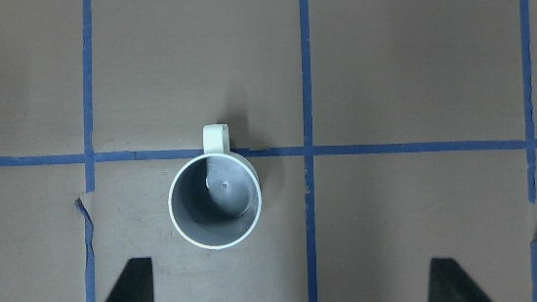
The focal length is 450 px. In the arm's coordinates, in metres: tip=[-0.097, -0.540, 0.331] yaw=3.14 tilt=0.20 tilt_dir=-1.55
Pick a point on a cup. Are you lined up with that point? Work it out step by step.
Cup: at (214, 201)
Where the gripper would land: (269, 185)
Error right in the picture ≈ -0.061 m
Error up in the picture ≈ -0.016 m
Picture right, in the arm's axes = (cos(yaw), sin(yaw)) = (cos(3.14), sin(3.14)) = (-1.000, 0.002)
Picture up, in the arm's axes = (-sin(yaw), cos(yaw)) = (-0.002, -1.000)
Move = error right * picture right + error up * picture up = -0.061 * (-1.000, 0.002) + (-0.016) * (-0.002, -1.000) = (0.061, 0.016) m
Goal = tip + move = (-0.097, -0.540) + (0.061, 0.016) = (-0.036, -0.524) m
Distance to move = sqrt(0.061^2 + 0.016^2) = 0.063 m
Lined up (within 0.02 m)? 0.063 >= 0.02, so no
